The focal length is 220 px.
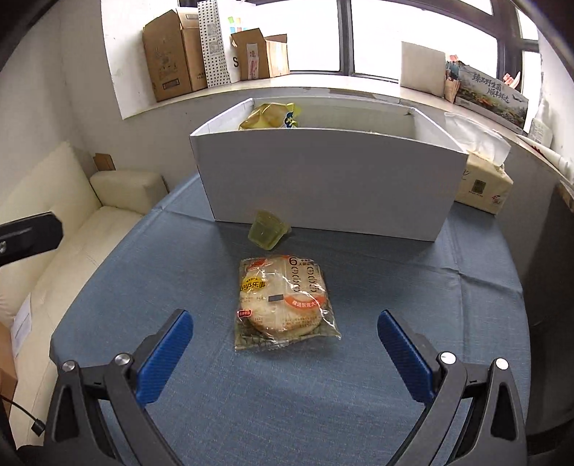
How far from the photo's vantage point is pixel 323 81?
0.494 metres

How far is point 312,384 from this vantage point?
5.49 inches

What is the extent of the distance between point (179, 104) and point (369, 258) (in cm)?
62.8

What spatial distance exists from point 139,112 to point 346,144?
768mm

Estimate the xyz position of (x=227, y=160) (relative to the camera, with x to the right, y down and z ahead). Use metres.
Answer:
(-0.061, -0.076, 0.216)

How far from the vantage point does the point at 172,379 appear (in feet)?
0.464

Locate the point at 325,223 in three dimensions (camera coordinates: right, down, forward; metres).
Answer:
(0.044, -0.011, 0.252)

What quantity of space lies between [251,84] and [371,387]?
0.703 metres

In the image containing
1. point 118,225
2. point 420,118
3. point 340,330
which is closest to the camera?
point 340,330

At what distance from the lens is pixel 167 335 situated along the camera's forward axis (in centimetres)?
7.9

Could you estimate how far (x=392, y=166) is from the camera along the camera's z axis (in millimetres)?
186

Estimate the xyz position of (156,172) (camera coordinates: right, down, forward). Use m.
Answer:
(-0.505, -0.242, 0.740)

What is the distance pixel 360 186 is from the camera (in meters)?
0.210

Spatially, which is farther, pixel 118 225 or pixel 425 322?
pixel 118 225

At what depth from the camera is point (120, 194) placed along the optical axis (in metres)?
0.780

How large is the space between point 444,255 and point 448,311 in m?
0.076

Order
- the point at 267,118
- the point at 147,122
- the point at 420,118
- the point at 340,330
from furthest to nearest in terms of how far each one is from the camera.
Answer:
the point at 147,122, the point at 420,118, the point at 267,118, the point at 340,330

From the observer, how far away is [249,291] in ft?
0.616

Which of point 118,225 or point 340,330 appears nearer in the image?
point 340,330

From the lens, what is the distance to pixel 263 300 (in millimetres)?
179

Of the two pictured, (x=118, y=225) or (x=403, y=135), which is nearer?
(x=403, y=135)

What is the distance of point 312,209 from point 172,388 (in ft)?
0.739

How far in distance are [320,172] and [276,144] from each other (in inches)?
1.94
